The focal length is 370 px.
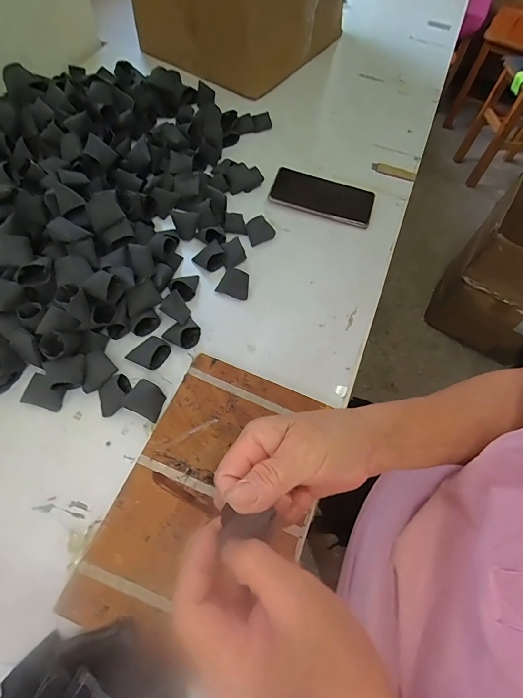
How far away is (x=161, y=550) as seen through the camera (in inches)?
13.41

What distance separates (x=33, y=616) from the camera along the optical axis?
1.056ft

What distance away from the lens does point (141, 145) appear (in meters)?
0.543

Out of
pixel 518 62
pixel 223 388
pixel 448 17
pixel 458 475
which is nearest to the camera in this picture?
pixel 458 475

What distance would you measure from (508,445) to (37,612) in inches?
16.10

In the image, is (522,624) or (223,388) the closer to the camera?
(522,624)

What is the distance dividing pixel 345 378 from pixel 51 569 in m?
0.358

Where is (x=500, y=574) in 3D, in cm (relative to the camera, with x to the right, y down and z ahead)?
(14.3, 13.5, 22.0)

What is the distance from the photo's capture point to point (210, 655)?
0.507 feet

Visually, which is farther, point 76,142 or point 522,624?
point 76,142

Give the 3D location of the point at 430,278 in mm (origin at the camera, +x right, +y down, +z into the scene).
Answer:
(713, -296, 1548)

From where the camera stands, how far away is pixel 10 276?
44.3cm

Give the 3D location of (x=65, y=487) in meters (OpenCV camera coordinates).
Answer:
(-0.199, 0.140, 0.373)

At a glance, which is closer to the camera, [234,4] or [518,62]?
[234,4]

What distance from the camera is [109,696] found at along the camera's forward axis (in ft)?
0.922

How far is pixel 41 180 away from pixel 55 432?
1.084 ft

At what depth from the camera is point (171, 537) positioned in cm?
34.7

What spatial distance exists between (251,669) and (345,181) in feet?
2.038

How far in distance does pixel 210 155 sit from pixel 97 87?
0.625ft

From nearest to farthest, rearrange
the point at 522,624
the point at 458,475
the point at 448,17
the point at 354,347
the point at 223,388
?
the point at 522,624, the point at 458,475, the point at 223,388, the point at 354,347, the point at 448,17

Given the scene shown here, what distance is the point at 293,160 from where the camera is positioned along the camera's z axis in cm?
61.1

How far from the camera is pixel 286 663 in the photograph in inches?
6.36

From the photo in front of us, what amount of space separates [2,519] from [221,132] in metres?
0.613
